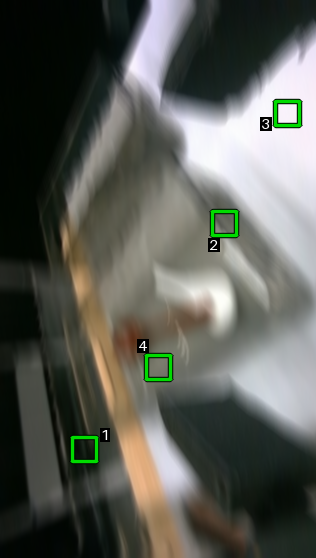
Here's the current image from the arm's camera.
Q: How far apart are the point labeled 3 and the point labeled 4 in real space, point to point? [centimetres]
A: around 29.0 centimeters
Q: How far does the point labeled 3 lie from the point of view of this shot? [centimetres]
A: around 24.5 centimeters
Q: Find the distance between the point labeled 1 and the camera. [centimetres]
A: around 162.7 centimeters
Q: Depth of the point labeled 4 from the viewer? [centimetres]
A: around 34.3 centimeters
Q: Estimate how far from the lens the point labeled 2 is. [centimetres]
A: around 20.6 centimeters
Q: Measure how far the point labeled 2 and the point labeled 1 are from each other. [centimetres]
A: around 181.0 centimeters
